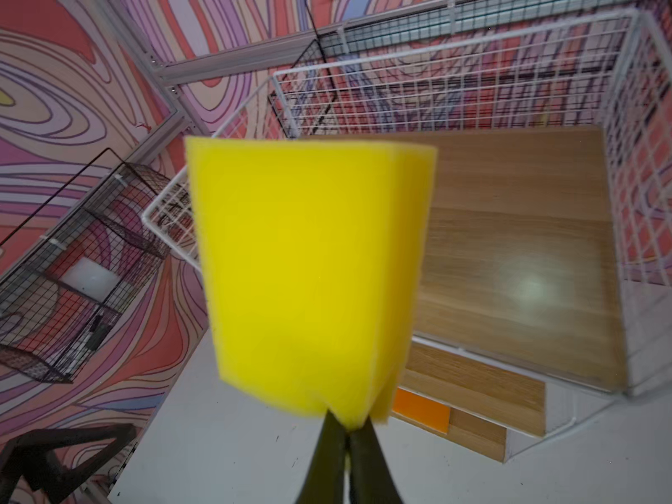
The camera is separated from point (439,395) by 11.4 inches.
Relative to the camera, point (194,40) sits at a depth of 22.1 inches.
Between point (356,443) and point (441,426), the object deeper in the scene is point (441,426).
Measured from the camera, point (467,344) is 6.2 inches away.
